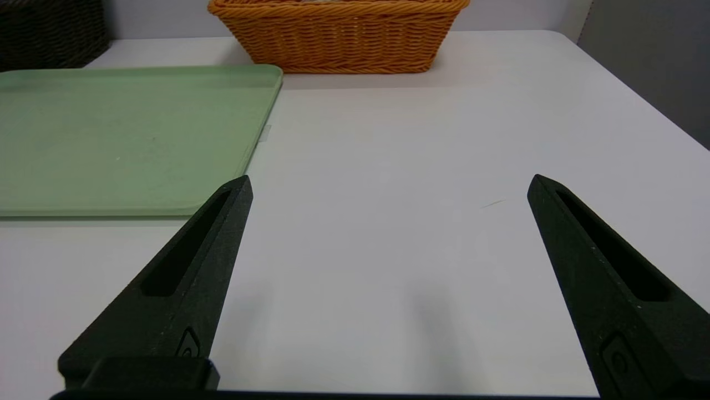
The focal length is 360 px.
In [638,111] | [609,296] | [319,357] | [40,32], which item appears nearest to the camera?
[609,296]

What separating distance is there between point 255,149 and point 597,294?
0.308 m

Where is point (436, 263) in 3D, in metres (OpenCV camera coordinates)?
(0.051, 0.039, 0.233)

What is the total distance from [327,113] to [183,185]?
0.165m

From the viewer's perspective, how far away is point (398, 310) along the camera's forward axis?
0.209m

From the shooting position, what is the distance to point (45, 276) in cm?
23.4

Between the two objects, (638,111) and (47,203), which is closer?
(47,203)

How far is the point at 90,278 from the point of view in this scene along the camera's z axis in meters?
0.232

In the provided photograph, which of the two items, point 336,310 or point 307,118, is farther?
point 307,118

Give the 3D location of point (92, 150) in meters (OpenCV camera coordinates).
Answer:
(-0.255, -0.049, 0.343)

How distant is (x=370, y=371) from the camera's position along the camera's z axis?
183 millimetres

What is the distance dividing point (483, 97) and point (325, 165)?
210 millimetres

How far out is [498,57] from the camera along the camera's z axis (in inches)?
19.32

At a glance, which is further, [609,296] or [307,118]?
[307,118]

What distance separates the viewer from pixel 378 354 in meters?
0.189

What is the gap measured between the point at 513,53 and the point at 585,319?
50.8cm

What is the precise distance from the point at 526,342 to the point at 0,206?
1.298ft

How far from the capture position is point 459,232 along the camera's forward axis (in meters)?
0.253

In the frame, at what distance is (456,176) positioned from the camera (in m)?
0.299

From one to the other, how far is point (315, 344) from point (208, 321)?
12.2cm

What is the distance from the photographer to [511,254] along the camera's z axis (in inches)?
9.32

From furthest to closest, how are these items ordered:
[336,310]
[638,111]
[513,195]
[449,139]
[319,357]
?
[638,111]
[449,139]
[513,195]
[336,310]
[319,357]

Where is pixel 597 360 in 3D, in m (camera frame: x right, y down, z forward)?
(0.054, 0.035, 0.080)
